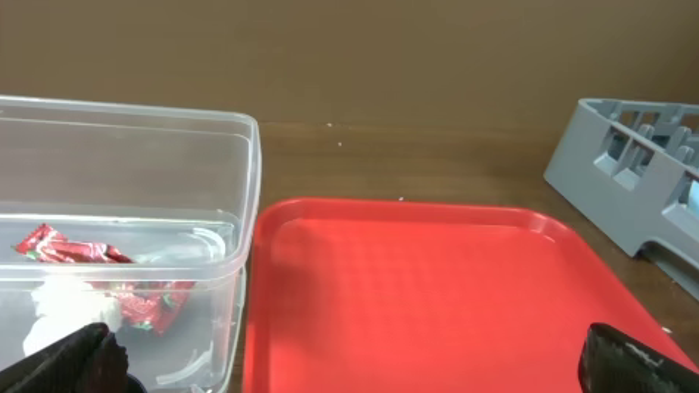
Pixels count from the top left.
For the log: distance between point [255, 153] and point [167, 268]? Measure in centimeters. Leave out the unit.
12.4
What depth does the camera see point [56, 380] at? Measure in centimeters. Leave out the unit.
7.7
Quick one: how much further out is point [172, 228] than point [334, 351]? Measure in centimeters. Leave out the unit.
8.2
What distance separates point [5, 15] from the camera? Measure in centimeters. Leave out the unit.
47.7
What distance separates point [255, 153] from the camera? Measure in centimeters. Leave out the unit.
32.0
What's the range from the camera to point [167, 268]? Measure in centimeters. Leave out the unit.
21.3
